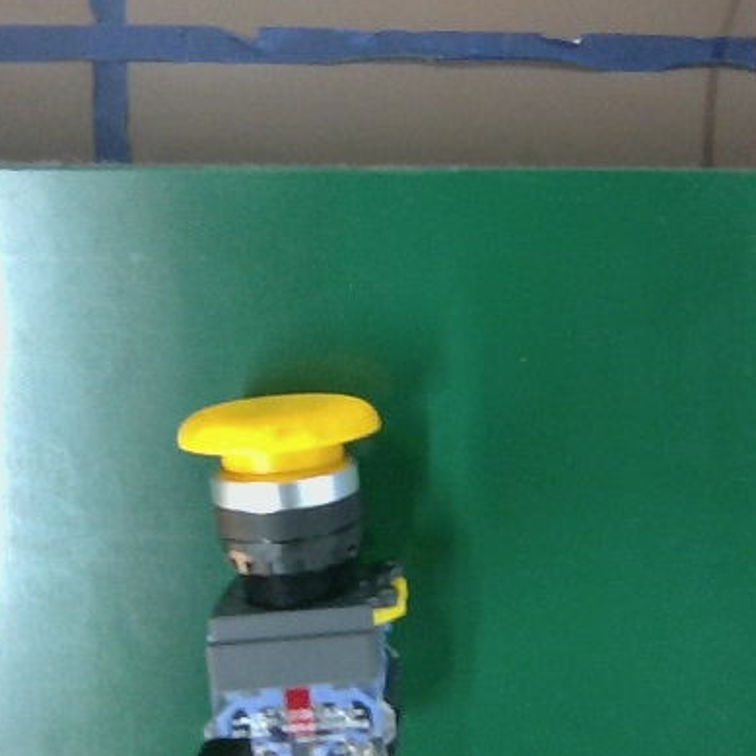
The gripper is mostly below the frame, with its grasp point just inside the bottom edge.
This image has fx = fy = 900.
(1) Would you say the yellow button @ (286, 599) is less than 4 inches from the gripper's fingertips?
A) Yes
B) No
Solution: A
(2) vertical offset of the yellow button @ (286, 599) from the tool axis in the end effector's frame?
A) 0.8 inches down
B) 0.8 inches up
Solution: B
